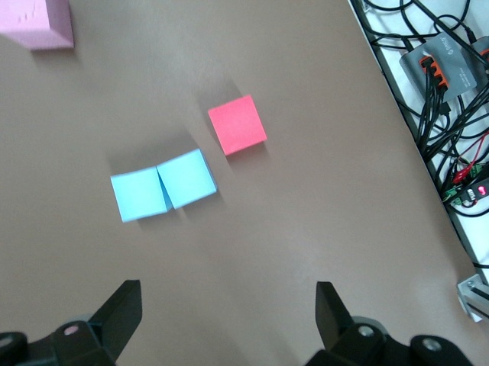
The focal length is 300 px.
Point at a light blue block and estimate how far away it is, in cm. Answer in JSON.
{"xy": [186, 174], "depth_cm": 38.7}
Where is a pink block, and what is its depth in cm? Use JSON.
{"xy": [234, 120], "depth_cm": 38.4}
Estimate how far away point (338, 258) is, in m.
0.480
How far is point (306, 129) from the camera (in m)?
0.453
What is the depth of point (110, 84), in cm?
42.3
